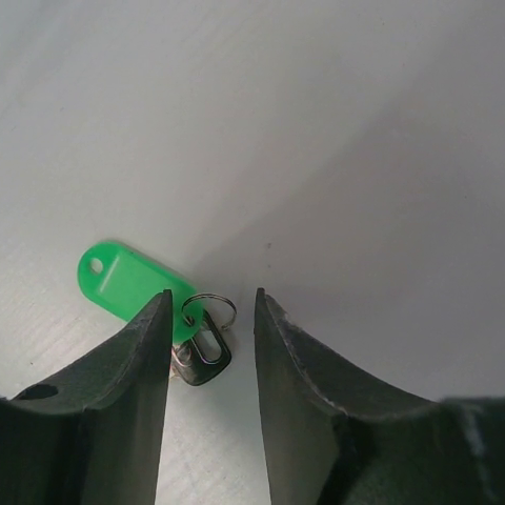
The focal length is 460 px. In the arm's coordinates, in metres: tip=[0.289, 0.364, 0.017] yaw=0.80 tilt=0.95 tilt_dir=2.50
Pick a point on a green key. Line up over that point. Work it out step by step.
Green key: at (122, 278)
Where the gripper would land: (216, 302)
Offset right in the image ≈ -0.033 m
Offset up in the image ≈ 0.008 m
Image right, in the arm's axes = (cos(yaw), sin(yaw)) = (cos(0.80), sin(0.80)) = (0.697, 0.717)
Image up, in the arm's axes = (-sin(yaw), cos(yaw)) = (-0.717, 0.697)
Move = offset right × image right + offset up × image up = -0.033 × (0.697, 0.717) + 0.008 × (-0.717, 0.697) = (-0.029, -0.018) m
New position = tip + move = (0.289, 0.364) + (-0.029, -0.018) = (0.260, 0.346) m
Distance to move = √((-0.029)² + (-0.018)²) = 0.034 m
Lined up to begin with (within 0.02 m)? 0.034 ≥ 0.02, so no
